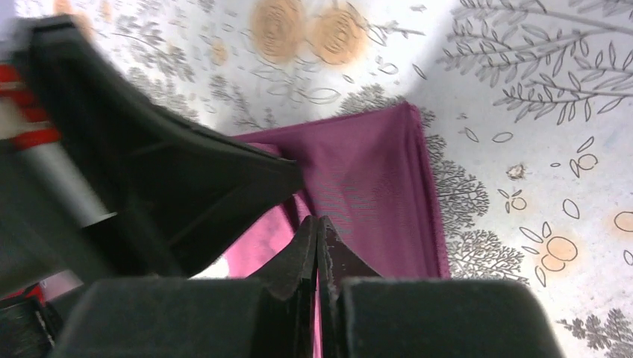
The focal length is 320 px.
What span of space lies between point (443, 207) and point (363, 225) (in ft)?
0.147

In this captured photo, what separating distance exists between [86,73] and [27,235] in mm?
49

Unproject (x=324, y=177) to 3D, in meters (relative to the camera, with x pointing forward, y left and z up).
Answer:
(0.187, -0.003, 0.003)

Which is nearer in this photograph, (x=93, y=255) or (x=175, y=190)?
(x=93, y=255)

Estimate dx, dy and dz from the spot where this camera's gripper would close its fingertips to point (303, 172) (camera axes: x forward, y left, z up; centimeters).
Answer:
(4.3, 0.9, 2.4)

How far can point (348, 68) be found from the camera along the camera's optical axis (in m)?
0.165

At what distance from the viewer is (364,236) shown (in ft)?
0.601

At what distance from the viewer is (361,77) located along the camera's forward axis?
0.163 meters

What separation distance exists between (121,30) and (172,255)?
23.5cm

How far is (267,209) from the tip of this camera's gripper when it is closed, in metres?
0.034

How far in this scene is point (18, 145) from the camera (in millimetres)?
77

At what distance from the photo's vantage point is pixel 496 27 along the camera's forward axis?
0.415 ft

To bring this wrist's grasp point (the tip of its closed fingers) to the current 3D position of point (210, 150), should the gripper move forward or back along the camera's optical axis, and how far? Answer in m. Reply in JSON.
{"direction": "back", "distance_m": 0.020}

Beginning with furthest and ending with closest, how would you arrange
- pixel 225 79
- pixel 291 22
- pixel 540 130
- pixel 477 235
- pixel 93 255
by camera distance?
pixel 225 79
pixel 291 22
pixel 477 235
pixel 540 130
pixel 93 255

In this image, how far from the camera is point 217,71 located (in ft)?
0.715

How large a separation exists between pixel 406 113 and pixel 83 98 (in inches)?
4.95

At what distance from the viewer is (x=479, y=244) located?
15.2 centimetres

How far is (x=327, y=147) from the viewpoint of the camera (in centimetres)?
18.2

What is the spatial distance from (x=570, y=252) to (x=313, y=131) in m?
0.133

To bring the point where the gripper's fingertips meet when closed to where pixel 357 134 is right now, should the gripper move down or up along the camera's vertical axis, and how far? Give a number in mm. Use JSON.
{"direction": "up", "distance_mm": 44}

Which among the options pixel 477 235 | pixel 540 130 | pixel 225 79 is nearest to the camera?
pixel 540 130

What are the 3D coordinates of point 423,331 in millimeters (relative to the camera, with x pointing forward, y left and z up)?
(30, -10, -14)

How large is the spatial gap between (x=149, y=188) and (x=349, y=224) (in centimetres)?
10.6

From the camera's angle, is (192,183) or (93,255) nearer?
(93,255)

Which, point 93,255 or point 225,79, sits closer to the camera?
point 93,255

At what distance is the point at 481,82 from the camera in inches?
5.28

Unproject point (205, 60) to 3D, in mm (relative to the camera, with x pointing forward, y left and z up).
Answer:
(222, 79, 85)
